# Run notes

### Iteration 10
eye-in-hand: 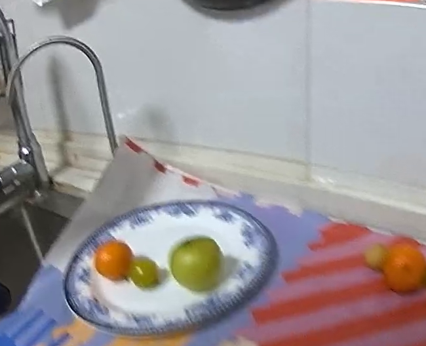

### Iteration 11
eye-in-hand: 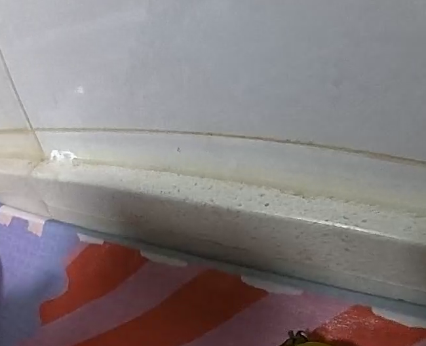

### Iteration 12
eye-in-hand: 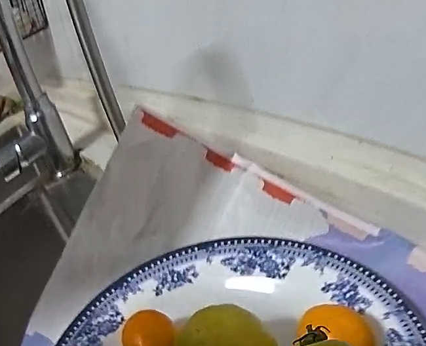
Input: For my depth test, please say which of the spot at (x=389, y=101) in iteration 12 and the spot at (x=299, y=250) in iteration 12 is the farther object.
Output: the spot at (x=299, y=250) in iteration 12
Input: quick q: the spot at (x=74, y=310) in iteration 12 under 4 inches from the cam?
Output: no
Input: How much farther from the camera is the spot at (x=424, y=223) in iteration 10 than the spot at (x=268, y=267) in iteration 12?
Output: 5.2 inches
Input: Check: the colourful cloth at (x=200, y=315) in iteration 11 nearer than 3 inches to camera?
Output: no
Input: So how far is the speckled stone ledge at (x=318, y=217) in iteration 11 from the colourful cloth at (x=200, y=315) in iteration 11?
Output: about 2.4 inches
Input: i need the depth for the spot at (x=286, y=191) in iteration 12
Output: about 10.1 inches
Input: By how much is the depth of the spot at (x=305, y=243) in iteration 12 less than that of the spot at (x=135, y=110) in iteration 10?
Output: 14.4 inches
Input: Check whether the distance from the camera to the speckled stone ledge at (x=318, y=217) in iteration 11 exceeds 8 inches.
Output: no
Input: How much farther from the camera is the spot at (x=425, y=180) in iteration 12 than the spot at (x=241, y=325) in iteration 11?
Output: 2.2 inches
